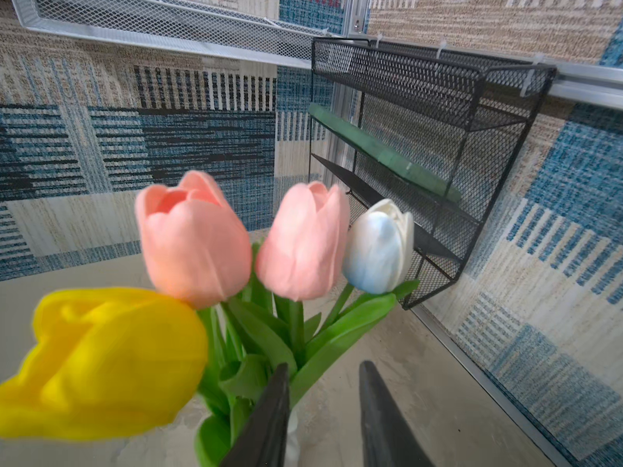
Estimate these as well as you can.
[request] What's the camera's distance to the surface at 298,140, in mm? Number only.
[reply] 643
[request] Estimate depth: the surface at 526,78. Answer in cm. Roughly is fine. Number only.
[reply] 28
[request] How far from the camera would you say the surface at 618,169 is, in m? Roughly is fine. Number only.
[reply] 0.26
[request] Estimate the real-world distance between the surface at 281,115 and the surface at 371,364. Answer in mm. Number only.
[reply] 584
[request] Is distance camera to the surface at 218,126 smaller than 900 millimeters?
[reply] Yes.
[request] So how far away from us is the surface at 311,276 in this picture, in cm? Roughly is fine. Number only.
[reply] 10
